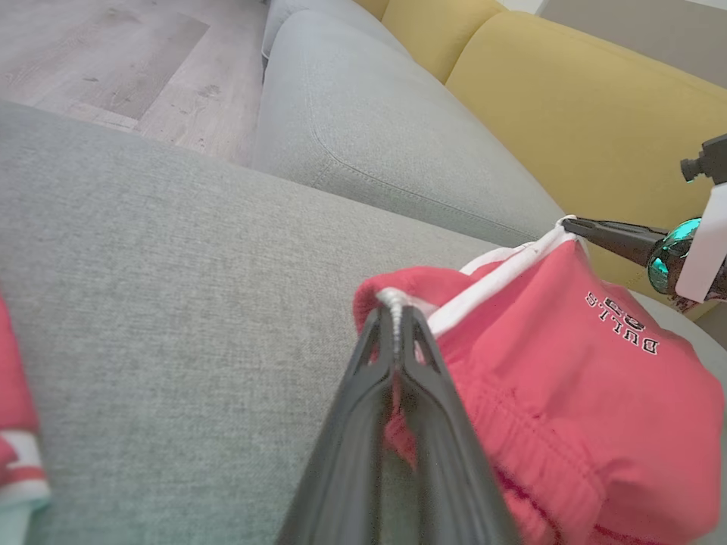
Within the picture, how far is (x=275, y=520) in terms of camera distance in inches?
3.87

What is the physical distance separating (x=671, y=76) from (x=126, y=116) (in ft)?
3.917

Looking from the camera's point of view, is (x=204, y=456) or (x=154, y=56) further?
(x=154, y=56)

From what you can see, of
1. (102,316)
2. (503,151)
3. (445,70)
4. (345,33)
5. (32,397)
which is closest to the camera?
(32,397)

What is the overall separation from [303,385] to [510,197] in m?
0.524

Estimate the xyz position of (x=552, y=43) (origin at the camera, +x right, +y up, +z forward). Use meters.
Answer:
(0.506, 0.617, 0.964)

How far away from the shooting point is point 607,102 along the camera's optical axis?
0.742 m

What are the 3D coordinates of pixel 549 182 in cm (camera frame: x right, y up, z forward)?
(42.6, 20.8, 82.3)

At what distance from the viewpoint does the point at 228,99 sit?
1.257 meters

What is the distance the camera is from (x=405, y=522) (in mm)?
111

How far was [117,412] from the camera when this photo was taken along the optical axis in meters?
0.105

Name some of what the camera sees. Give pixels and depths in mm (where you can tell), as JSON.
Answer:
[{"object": "yellow backrest", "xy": [590, 113], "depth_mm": 774}, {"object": "garment", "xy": [575, 378]}]

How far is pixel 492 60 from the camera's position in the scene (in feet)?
3.827

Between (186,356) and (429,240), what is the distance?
7.92 inches

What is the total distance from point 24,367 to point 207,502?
6.3 centimetres

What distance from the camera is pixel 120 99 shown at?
3.222 feet

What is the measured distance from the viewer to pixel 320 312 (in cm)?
16.6

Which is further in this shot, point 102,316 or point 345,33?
point 345,33
